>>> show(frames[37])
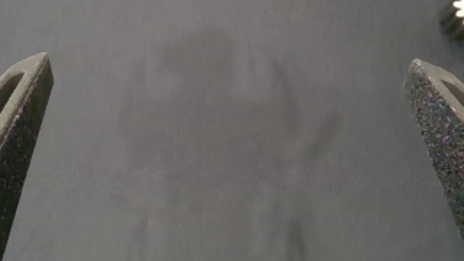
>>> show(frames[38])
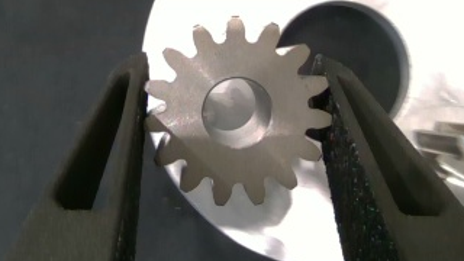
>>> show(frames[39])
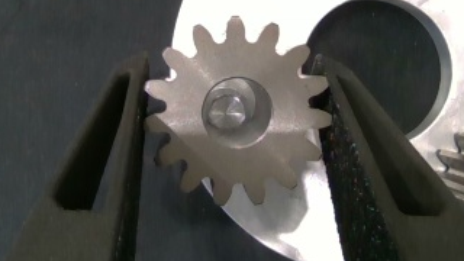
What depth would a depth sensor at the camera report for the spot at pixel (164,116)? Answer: Approximately 0.103 metres.
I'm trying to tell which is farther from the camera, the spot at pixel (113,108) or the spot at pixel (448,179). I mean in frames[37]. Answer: It's the spot at pixel (113,108).
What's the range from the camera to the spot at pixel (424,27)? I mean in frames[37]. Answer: I'd estimate 0.375 metres.
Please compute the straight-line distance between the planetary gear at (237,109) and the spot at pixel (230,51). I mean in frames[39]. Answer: Around 0.015 metres, point to point.
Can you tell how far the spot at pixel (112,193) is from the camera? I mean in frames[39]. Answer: Somewhere near 0.079 metres.
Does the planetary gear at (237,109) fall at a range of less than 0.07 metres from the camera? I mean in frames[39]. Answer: no
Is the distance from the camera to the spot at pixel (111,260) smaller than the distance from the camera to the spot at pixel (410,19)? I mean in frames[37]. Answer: yes
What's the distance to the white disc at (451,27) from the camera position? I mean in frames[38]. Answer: Around 0.174 metres.
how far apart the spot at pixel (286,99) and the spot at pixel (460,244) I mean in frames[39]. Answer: Roughly 0.044 metres.
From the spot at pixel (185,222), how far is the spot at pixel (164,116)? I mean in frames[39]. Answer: Approximately 0.075 metres.
